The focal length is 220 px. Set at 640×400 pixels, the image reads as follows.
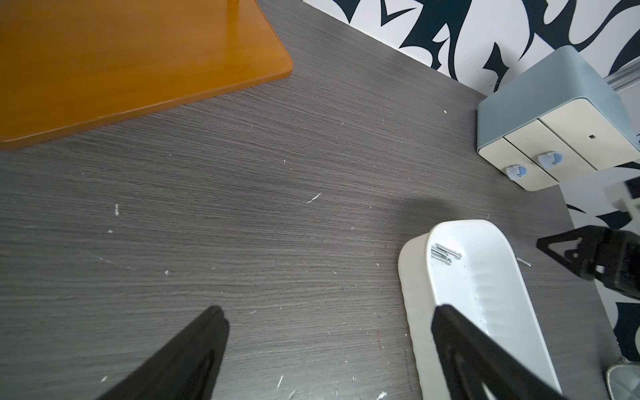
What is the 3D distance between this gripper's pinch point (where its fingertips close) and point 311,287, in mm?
156

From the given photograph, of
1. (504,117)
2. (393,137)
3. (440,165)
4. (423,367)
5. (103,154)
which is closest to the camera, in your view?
(103,154)

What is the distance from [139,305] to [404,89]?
476 millimetres

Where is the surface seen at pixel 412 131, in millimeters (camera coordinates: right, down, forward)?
(156, -103, 398)

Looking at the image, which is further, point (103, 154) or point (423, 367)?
point (423, 367)

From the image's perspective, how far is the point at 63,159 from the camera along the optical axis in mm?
193

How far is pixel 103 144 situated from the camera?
8.17 inches

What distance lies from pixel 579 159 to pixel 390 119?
13.80 inches

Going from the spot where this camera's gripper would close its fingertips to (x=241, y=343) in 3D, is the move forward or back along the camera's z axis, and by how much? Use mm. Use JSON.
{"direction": "forward", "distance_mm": 108}

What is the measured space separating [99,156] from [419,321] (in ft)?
1.187

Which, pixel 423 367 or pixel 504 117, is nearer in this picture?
pixel 423 367

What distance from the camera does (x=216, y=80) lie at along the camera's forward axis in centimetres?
26.3

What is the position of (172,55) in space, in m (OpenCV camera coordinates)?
(-0.171, -0.145, 0.251)

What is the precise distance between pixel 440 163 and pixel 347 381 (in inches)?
13.56

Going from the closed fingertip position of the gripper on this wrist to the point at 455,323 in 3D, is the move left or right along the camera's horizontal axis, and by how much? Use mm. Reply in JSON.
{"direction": "right", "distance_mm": 47}

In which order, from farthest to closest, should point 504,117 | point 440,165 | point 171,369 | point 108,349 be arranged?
point 504,117
point 440,165
point 108,349
point 171,369

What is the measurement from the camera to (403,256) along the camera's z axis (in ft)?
0.933

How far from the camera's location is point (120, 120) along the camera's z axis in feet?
0.714

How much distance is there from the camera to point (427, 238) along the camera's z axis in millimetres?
249

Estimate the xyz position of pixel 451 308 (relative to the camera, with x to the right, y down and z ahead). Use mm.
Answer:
(50, 43, 88)

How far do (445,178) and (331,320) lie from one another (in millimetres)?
299

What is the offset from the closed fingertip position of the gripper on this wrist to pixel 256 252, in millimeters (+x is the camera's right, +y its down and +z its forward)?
(-71, 8, 137)

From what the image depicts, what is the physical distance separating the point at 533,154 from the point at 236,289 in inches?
21.42

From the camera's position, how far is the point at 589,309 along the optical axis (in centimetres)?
44.8

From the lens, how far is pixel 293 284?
0.237 metres

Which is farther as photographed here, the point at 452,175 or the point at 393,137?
the point at 452,175

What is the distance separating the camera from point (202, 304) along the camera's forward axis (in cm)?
20.1
